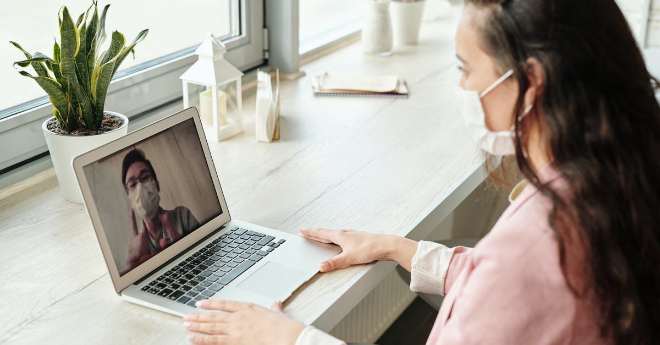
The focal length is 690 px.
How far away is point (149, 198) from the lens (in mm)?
1056

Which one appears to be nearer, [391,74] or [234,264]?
[234,264]

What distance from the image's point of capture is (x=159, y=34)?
1723mm

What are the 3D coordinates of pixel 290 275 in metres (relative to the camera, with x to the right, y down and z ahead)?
(-0.06, 0.16, 1.07)

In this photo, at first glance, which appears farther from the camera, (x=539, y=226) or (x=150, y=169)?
(x=150, y=169)

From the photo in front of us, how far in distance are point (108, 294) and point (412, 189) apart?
0.63 m

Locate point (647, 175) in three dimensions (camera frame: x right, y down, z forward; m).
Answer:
(0.36, 0.00, 0.78)

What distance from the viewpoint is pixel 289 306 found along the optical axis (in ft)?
3.30

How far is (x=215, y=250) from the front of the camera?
1127 millimetres

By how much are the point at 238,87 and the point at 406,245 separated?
69 cm

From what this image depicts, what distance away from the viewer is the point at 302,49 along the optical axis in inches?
89.4

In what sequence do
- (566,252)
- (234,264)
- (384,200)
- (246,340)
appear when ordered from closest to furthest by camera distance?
(566,252), (246,340), (234,264), (384,200)

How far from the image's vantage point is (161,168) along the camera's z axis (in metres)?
1.08

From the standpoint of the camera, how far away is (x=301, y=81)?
2.05 m

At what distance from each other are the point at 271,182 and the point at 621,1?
1958 millimetres

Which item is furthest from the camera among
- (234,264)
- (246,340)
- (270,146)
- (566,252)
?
(270,146)

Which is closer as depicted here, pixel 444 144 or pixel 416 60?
pixel 444 144

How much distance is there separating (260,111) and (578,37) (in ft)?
3.06

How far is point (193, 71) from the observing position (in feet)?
5.18

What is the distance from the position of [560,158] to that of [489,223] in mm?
1605

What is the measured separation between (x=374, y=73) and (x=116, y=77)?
2.73 ft

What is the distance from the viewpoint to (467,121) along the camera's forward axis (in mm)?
967

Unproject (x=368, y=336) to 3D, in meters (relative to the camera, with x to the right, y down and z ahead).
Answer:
(0.11, 0.49, 2.03)
